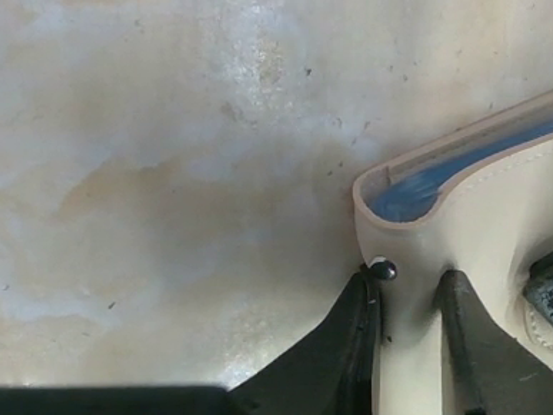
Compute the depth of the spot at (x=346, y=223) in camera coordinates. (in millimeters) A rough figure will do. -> Approx. 141 mm.
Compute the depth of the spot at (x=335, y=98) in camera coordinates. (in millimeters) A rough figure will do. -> Approx. 126 mm.
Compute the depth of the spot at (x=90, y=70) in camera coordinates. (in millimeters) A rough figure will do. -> Approx. 107 mm.
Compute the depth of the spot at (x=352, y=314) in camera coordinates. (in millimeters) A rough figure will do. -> Approx. 113 mm.
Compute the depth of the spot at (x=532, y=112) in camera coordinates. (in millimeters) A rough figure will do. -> Approx. 148 mm.
